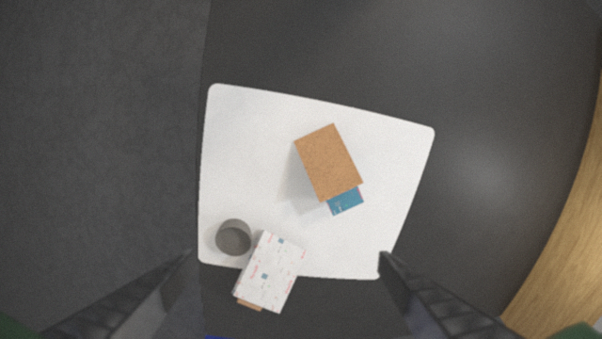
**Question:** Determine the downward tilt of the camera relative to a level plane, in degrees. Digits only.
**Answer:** 68

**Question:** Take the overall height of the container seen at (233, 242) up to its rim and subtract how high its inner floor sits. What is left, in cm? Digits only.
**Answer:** 2.9

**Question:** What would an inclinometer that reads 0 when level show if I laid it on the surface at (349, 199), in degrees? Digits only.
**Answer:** 0

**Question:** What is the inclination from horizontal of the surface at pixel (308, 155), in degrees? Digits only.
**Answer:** 41

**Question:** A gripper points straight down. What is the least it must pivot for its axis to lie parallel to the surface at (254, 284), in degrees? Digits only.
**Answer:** 53

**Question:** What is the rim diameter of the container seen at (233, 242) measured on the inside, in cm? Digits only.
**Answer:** 6.9

